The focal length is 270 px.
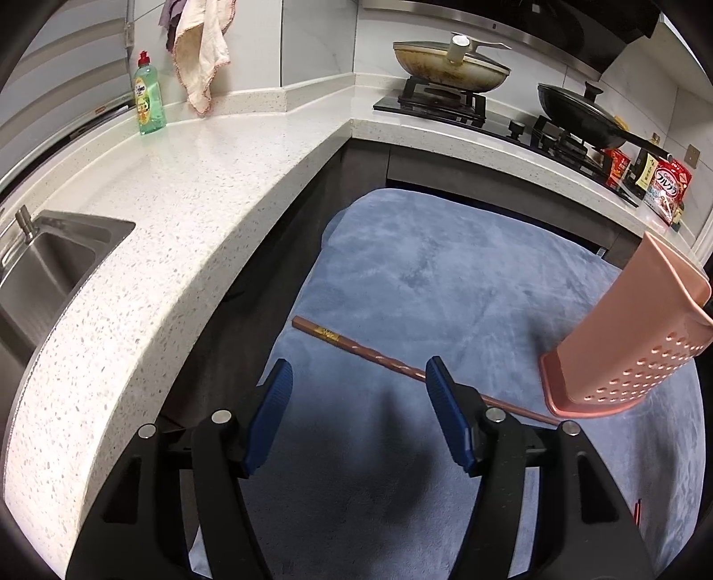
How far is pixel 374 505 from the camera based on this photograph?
0.408 ft

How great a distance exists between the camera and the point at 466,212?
0.337 m

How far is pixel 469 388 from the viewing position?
9.0 centimetres

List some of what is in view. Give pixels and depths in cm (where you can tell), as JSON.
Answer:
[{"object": "pink holder", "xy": [624, 348]}, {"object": "blue mat", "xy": [446, 277], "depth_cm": 25.2}]

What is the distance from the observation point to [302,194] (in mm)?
327

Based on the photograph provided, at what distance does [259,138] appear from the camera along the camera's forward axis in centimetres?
33.0

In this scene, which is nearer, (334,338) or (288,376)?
(288,376)

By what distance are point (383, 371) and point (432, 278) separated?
0.347 feet

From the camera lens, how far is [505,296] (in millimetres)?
242

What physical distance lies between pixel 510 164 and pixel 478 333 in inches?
14.98

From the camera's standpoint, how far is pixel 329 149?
0.363m

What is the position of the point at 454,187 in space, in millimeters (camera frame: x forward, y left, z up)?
(492, -191, 202)

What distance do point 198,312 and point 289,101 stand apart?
463mm

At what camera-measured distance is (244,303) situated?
0.826 ft

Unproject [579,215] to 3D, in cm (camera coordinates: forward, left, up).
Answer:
(43.9, -48.7, 16.2)

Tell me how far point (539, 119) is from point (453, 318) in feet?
2.869

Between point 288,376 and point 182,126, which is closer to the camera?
point 288,376

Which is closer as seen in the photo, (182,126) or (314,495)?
(314,495)
